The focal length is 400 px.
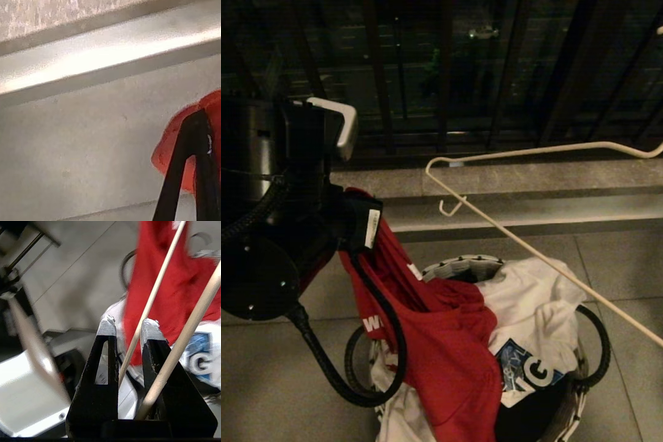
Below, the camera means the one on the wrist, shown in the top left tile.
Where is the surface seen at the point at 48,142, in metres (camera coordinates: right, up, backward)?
(-0.130, -0.069, -0.873)

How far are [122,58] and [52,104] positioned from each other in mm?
198

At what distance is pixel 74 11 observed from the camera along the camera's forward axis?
0.58m

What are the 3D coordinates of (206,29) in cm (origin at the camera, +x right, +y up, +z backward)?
(18.4, 15.6, -75.4)

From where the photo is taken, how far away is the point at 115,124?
84.1 cm

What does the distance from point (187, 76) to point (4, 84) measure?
1.250ft

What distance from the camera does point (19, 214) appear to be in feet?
2.77

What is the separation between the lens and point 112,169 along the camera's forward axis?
0.81m

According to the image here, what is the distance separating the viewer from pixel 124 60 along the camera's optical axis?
31.93 inches

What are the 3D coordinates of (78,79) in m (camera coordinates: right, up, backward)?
(-0.065, 0.063, -0.863)

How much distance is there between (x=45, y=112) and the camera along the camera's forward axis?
0.90 m

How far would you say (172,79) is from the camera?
83.7 cm

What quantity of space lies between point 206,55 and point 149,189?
0.999ft

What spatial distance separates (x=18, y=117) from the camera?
0.91m

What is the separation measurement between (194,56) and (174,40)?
7.5cm

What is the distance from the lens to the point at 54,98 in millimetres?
900
